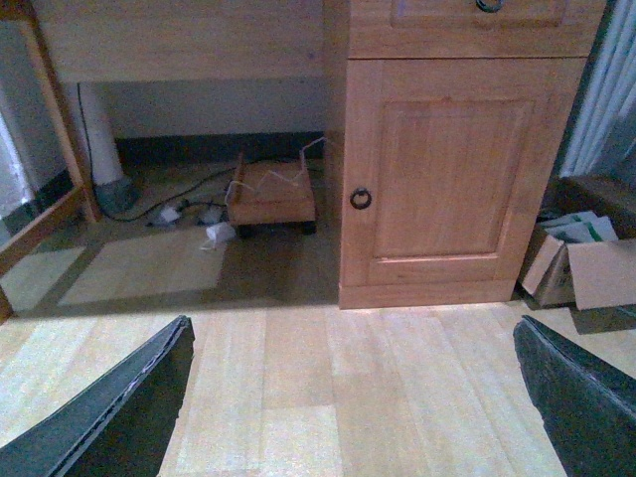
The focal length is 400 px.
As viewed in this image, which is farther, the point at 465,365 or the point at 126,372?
the point at 465,365

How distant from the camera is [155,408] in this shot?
0.08 meters

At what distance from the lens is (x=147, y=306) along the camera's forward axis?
0.94 m

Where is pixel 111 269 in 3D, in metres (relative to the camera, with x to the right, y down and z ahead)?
(-0.559, 0.072, 1.065)

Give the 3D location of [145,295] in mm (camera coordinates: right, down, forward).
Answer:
(-427, 129, 974)

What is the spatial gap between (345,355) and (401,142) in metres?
0.43

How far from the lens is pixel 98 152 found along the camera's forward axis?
1270 mm

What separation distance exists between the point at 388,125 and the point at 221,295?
562 millimetres

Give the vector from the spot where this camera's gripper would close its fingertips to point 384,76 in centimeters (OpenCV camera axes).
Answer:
(10.3, -30.5, 56.5)

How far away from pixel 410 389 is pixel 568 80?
615 mm

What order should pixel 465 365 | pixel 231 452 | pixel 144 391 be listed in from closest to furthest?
pixel 144 391, pixel 231 452, pixel 465 365

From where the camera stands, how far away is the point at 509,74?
2.205 feet

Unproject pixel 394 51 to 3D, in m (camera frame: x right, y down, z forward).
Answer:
(0.124, -0.315, 0.645)

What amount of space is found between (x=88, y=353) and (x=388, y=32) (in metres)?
0.83

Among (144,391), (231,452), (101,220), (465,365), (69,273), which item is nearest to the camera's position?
(144,391)

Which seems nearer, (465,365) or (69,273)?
(465,365)

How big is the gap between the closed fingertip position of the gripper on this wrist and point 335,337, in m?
0.76

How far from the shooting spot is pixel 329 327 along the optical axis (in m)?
0.87

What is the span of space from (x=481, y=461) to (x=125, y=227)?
116.1cm

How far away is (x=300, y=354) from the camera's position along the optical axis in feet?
2.64

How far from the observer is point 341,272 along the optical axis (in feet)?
2.86

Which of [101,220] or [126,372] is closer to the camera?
[126,372]

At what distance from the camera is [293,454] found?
0.62 meters

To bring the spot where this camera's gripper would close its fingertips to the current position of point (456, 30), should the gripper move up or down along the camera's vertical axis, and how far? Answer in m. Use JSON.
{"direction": "up", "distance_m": 0.368}

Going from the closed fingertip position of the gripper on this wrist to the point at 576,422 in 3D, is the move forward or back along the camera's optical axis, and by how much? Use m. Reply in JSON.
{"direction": "back", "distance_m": 0.021}

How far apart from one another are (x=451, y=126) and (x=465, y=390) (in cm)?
48.4

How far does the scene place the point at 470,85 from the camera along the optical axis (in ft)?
2.23
